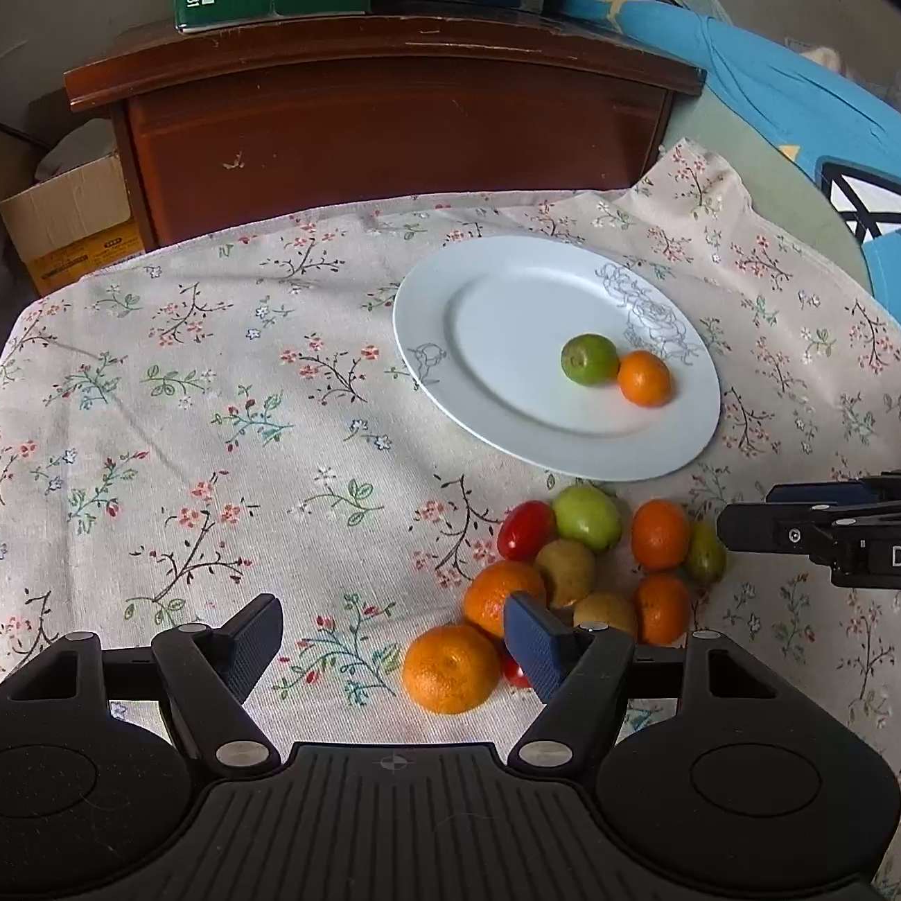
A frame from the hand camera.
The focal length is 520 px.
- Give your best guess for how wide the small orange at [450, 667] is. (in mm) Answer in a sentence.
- Side to side, the width of the small orange at [450, 667] is about 35 millimeters.
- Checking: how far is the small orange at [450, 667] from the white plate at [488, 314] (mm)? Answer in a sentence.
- Taking depth into account, the small orange at [450, 667] and the white plate at [488, 314] are 215 millimeters apart.
